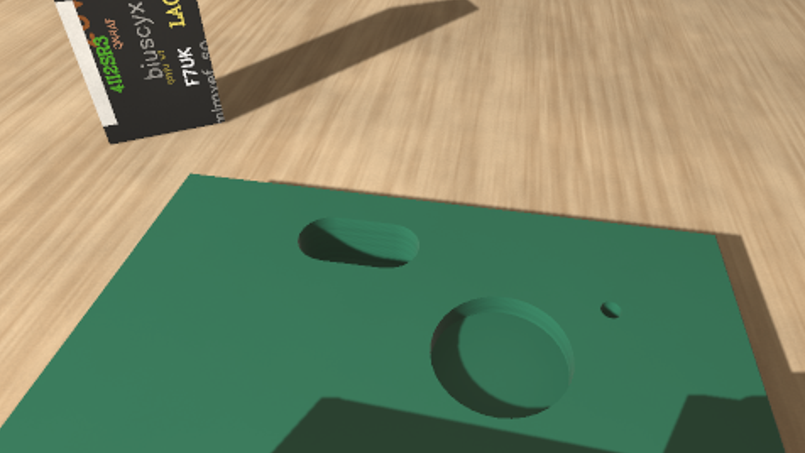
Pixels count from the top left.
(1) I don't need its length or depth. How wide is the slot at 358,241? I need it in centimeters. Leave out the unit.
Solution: 2.0
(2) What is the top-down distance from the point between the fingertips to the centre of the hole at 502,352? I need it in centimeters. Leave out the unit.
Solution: 7.1
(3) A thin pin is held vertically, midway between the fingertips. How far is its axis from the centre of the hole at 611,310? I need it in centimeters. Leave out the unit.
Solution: 10.5
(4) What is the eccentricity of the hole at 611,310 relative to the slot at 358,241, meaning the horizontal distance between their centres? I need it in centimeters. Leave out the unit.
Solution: 8.1
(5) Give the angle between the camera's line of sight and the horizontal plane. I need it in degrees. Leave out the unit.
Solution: 43
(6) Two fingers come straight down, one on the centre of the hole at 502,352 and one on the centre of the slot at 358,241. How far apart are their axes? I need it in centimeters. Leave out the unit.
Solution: 6.0
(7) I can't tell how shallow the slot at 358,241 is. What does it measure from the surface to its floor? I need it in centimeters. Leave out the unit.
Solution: 1.9
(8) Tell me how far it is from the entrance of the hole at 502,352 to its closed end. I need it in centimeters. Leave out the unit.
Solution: 0.7
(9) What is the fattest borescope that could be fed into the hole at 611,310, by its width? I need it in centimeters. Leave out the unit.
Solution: 0.6
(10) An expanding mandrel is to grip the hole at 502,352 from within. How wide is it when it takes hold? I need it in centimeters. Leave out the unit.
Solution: 3.9
